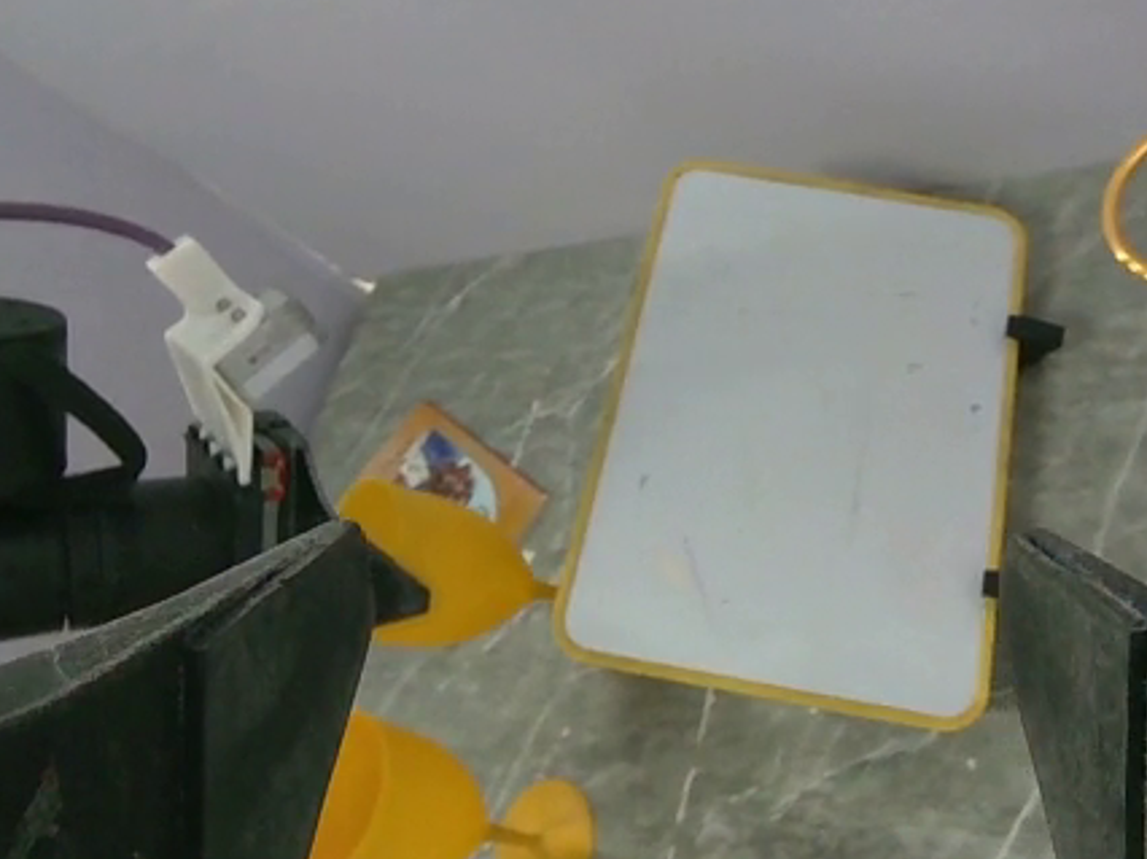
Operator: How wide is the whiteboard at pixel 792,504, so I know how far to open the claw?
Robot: Somewhere near 20.7 cm.
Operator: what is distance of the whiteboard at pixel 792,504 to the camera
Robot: Its depth is about 53.8 cm.
